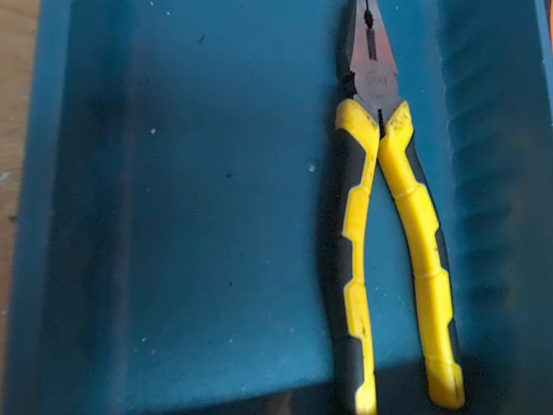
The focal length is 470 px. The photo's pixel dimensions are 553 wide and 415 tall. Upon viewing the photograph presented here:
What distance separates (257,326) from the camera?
186mm

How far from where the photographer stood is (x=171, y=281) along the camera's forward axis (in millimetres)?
181

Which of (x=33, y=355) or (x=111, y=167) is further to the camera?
(x=111, y=167)

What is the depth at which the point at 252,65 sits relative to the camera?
0.199 m

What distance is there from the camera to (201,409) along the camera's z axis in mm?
179

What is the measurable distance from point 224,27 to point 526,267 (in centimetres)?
15.4

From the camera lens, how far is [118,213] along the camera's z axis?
0.179 meters

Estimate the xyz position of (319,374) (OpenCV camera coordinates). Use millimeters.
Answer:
(18, 59, 190)

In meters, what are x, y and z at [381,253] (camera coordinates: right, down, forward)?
(0.045, 0.019, 0.202)

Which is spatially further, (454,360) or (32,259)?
(454,360)

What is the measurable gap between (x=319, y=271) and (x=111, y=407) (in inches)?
2.97

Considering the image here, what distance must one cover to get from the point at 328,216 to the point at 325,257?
0.052 ft

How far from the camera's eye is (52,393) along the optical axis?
0.417 ft

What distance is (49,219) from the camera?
0.117 meters

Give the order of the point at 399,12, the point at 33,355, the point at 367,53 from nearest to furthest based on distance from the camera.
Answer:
the point at 33,355
the point at 367,53
the point at 399,12

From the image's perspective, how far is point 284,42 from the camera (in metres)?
0.203

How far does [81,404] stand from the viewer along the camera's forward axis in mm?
162

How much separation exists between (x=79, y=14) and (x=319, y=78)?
9.8 centimetres

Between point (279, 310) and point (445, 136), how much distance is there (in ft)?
0.350

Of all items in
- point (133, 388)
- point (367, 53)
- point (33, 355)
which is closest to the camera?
point (33, 355)

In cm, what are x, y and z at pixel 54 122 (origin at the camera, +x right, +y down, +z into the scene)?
(-4.5, -1.8, 12.0)

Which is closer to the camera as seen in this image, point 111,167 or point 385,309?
point 111,167

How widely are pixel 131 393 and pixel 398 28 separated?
0.174m
